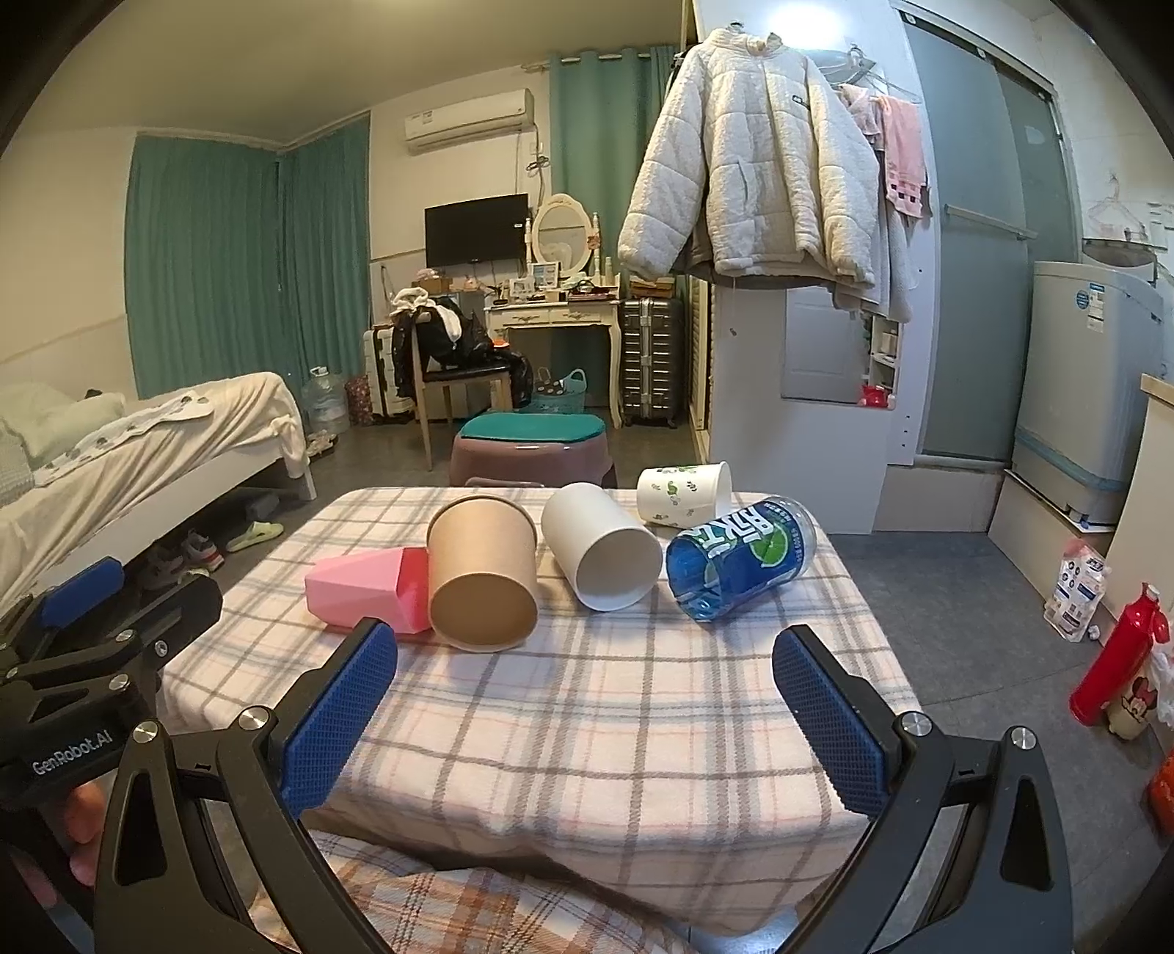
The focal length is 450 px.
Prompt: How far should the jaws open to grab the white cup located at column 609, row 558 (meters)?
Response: About 0.064 metres.

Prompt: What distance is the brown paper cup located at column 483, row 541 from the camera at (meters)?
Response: About 0.292 metres.

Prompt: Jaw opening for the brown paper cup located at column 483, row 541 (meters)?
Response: About 0.070 metres.

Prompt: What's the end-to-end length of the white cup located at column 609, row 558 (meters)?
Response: About 0.112 metres.

